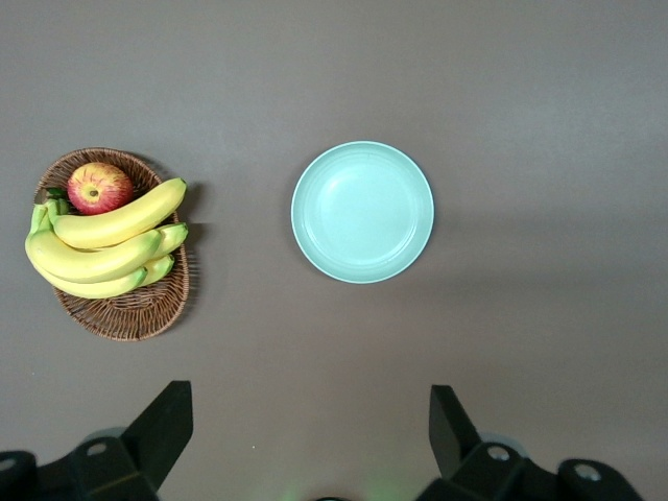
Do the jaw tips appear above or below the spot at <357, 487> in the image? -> Above.
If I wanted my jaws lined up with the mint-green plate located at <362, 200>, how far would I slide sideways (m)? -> 0.046 m to the right.
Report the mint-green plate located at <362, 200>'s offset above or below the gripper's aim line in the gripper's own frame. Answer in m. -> 0.103 m up.
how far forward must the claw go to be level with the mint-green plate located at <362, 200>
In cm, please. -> 42.5 cm.
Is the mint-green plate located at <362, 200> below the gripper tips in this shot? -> No.
